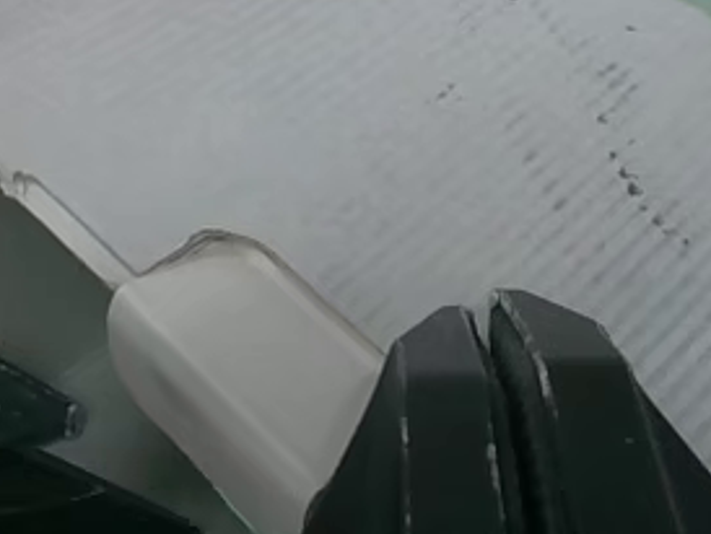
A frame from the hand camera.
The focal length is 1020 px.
How far is the surface at (637, 457) from where the picture was taken? Use a full sentence.
Along the camera's viewing axis, the surface at (637, 457) is 7.0cm out.
I'm trying to tell which is farther from the camera, the surface at (6, 110) or the surface at (361, 353). Use a full sentence.
Of the pair the surface at (6, 110) and the surface at (361, 353), the one farther out is the surface at (6, 110).
I want to know how far the surface at (611, 257) is from the surface at (227, 270). Use a full sentence.
The segment joining the surface at (611, 257) and the surface at (227, 270) has a length of 4.1cm.
does the surface at (227, 270) sit further than 7.2cm away from the lens
Yes
Quick one: depth of the surface at (416, 237)? Tell me briefly.
The surface at (416, 237) lies at roughly 11.1cm from the camera.
Guess how far the surface at (611, 257) is from the lens. Answer in a sentence.
The camera's distance to the surface at (611, 257) comes out to 10.9cm.
